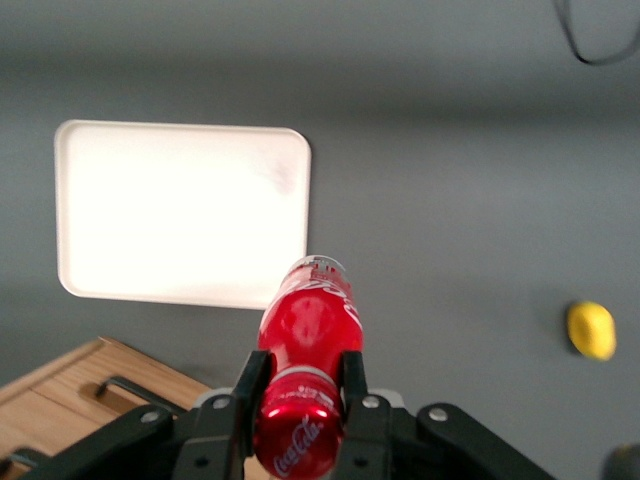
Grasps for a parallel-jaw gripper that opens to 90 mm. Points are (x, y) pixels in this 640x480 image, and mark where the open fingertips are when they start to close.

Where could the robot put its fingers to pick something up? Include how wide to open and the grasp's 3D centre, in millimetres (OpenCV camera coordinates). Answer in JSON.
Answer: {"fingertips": [[557, 330], [618, 322]], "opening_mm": 88, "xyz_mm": [388, 126, 562]}

